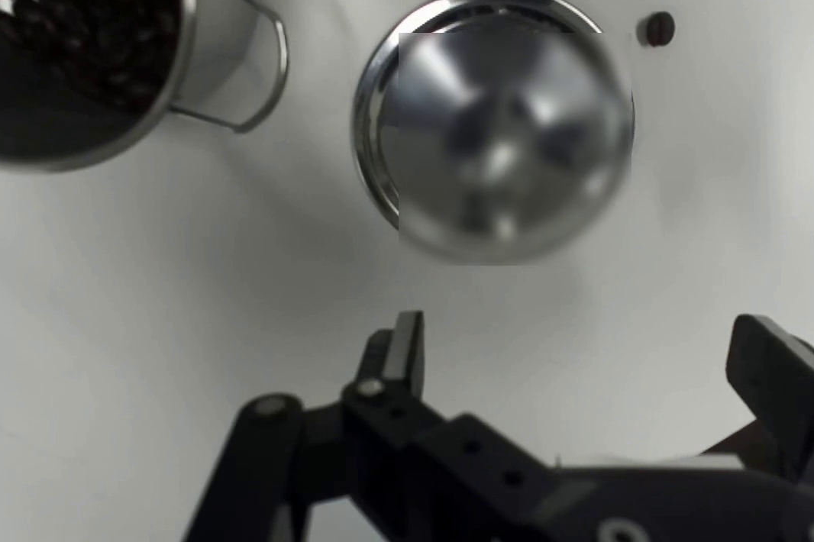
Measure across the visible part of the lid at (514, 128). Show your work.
Physical size: about 10.2 cm
Edge pixels: (353, 128), (634, 128)
Size in pixels = 634 - 353 = 281 px
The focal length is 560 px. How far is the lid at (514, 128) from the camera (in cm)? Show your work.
Distance = focal length * physical size / size in pixels = 560 * 10.2 / 281 = 20.3 cm
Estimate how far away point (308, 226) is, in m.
0.222
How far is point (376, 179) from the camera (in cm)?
20.7
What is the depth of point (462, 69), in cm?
19.1
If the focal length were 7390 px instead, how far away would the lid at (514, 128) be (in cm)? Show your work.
Distance = focal length * physical size / size in pixels = 7390 * 10.2 / 281 = 268.2 cm
